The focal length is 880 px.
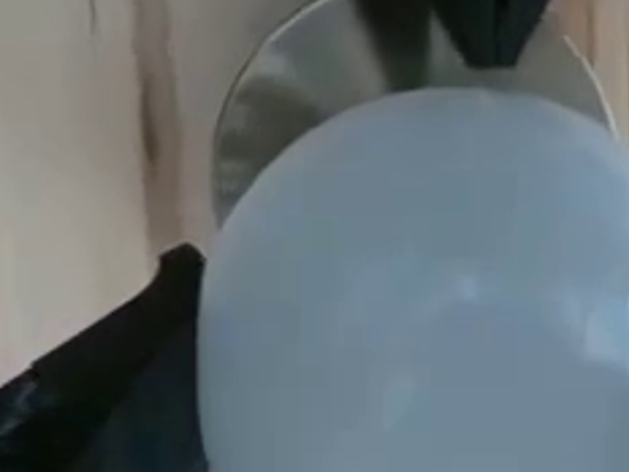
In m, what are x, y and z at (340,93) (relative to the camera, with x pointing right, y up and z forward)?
(0.007, 0.035, 0.215)

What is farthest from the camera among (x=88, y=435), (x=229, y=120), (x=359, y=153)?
(x=229, y=120)

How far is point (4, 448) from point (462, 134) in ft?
0.162

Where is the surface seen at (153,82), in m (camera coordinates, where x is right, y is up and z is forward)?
(-0.041, 0.040, 0.226)

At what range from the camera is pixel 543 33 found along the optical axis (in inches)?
8.45

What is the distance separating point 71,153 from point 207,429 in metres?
0.154

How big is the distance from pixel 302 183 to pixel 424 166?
13 millimetres

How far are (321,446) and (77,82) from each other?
165 millimetres

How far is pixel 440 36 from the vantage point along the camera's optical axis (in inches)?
8.29

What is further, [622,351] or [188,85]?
[188,85]

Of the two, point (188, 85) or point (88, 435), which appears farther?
point (188, 85)

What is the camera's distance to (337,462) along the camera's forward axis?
0.086 metres

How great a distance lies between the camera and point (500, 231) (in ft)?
0.268

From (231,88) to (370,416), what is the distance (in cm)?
14.9

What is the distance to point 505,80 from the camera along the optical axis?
0.706 feet

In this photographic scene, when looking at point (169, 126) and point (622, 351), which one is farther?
point (169, 126)

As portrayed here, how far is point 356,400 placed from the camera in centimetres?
8.4

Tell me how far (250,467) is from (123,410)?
21 mm

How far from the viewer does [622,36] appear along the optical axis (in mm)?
217

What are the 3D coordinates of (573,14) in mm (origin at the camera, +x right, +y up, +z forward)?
(66, 56, 216)

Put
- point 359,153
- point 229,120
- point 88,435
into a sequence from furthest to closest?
point 229,120
point 359,153
point 88,435

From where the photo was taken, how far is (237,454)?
3.55 inches

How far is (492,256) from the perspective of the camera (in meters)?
0.081
